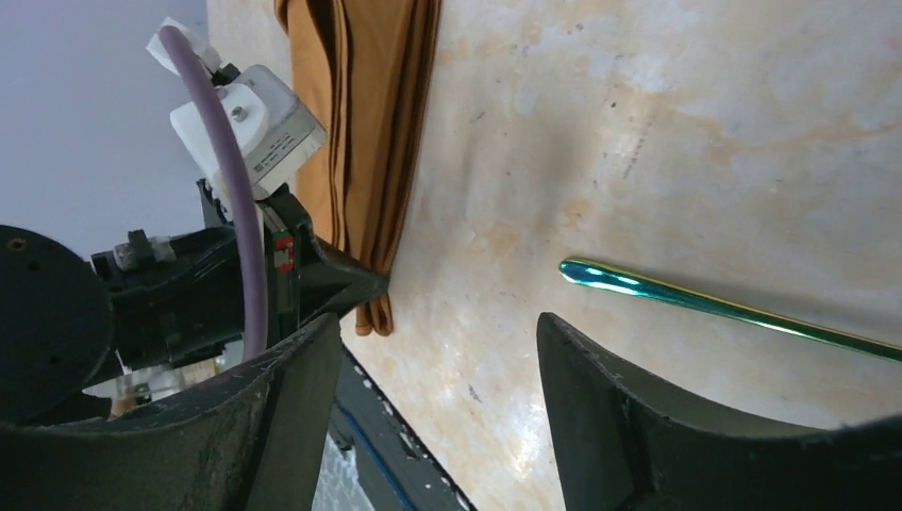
[request] quick depth q: does the iridescent green handle at x=590, y=274 need to go farther from the cam or closer to the cam to get to the cloth at x=362, y=39?
[reply] farther
[request] Seen in this image, does the iridescent green handle at x=590, y=274 lie left or right of the gripper?
[reply] right
[request] I need the image direction: is the cloth at x=362, y=39 up or down from the iridescent green handle at x=590, y=274 in this shot?
[reply] up
[request] Which way — right or left — should the gripper move to line up with the cloth at x=362, y=39?
[reply] left
